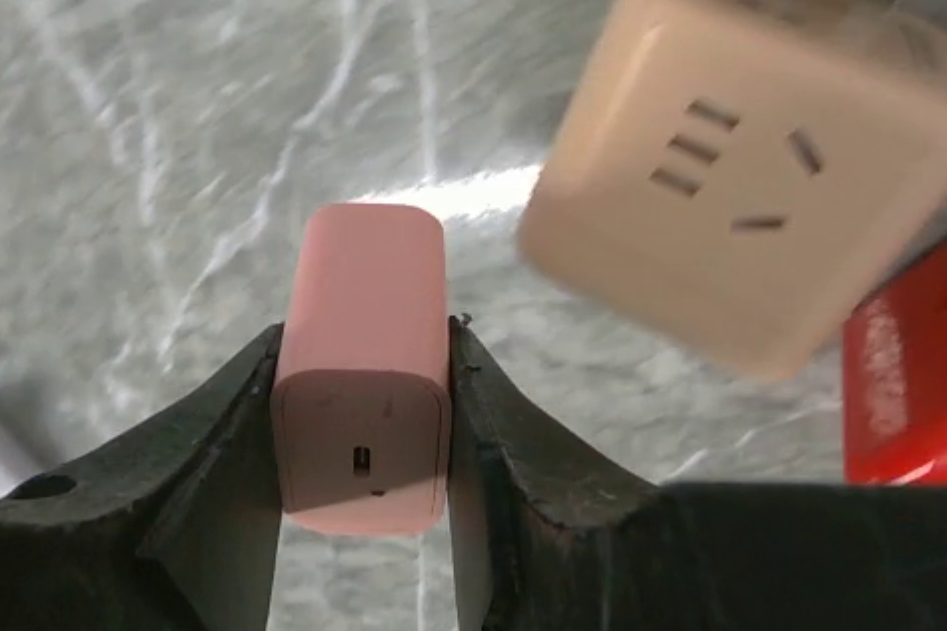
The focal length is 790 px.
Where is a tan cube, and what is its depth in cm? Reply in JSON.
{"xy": [764, 140], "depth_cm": 11.7}
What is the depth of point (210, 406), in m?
0.10
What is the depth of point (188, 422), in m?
0.10
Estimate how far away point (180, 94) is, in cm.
24.0
